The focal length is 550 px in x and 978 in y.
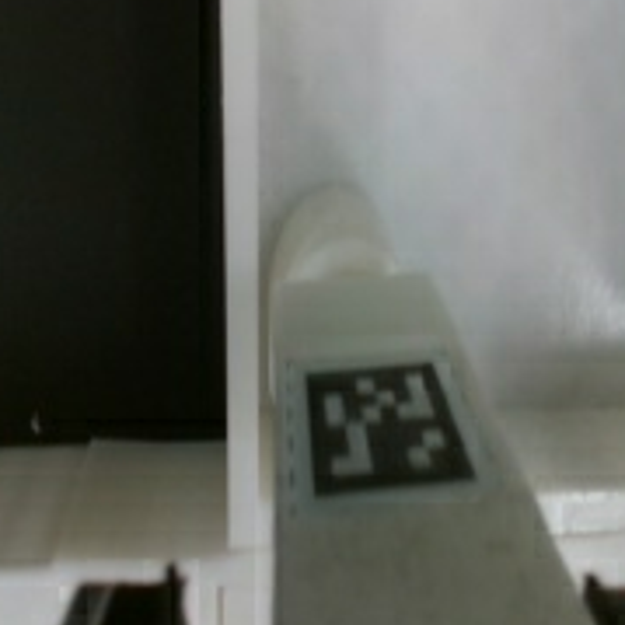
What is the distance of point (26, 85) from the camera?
129 mm

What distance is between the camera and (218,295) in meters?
0.142

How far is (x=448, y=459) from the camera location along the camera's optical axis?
73 mm

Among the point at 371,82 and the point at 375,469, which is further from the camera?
the point at 371,82

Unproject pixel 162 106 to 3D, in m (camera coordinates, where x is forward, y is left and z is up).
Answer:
(0.132, 0.035, 0.027)

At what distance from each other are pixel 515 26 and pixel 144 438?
0.365 ft

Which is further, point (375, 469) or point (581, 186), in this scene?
point (581, 186)

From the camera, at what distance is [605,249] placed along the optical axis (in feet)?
0.488

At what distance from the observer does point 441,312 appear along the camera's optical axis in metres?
0.099

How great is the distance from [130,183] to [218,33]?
0.096ft

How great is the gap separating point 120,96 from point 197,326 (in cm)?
3.6

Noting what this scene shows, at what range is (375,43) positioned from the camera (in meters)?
0.132

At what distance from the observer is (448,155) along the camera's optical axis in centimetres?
14.0

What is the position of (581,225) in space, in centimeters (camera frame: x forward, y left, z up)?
(14.7, -7.3, 1.3)

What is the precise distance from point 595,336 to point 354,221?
7.9 centimetres

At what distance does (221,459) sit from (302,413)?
0.069 meters

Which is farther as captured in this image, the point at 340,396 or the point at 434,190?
the point at 434,190

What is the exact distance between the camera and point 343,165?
13.8 centimetres

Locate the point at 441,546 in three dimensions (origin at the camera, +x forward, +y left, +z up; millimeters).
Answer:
(63, -15, -15)

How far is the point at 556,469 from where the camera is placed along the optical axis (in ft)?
0.455

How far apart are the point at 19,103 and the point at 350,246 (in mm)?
77
